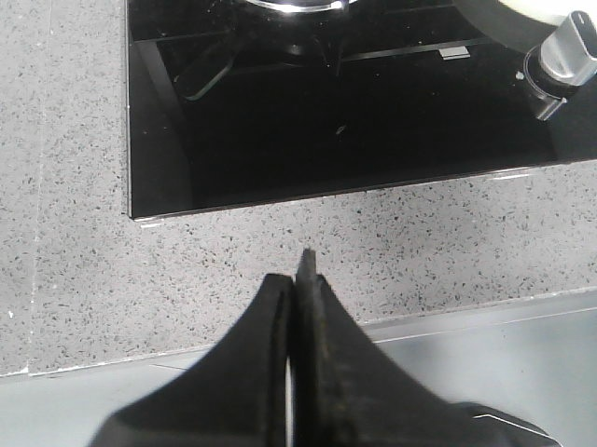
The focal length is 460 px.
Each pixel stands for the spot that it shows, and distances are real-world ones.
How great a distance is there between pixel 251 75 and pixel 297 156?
0.075 meters

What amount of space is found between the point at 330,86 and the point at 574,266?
0.199m

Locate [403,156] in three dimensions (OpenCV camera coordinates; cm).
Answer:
(7.1, -3.1, 31.3)

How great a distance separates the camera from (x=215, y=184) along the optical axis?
30.6cm

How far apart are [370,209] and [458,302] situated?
0.078 metres

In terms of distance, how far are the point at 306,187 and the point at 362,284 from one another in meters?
0.073

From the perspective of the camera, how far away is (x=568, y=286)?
0.925ft

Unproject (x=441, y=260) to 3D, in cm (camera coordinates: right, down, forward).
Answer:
(9.0, 3.6, 28.8)

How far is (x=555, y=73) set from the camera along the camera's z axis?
1.056ft

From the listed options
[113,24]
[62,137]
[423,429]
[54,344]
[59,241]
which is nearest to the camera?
[423,429]

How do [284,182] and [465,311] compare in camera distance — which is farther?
[284,182]

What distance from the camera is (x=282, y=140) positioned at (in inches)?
12.53

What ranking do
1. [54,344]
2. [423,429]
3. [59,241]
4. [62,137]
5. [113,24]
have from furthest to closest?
[113,24]
[62,137]
[59,241]
[54,344]
[423,429]

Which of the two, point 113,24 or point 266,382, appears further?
point 113,24

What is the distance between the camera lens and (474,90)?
33.2 centimetres

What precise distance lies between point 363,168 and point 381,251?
0.059 m

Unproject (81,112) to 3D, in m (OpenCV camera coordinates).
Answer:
(-0.156, -0.065, 0.330)

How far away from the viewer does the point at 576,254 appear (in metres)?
0.289

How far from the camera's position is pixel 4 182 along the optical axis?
1.015ft

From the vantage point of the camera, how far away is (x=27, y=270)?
28.7 cm

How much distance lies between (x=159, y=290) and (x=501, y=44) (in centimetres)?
30.2

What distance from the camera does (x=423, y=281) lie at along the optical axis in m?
0.284

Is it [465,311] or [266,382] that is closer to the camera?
[266,382]
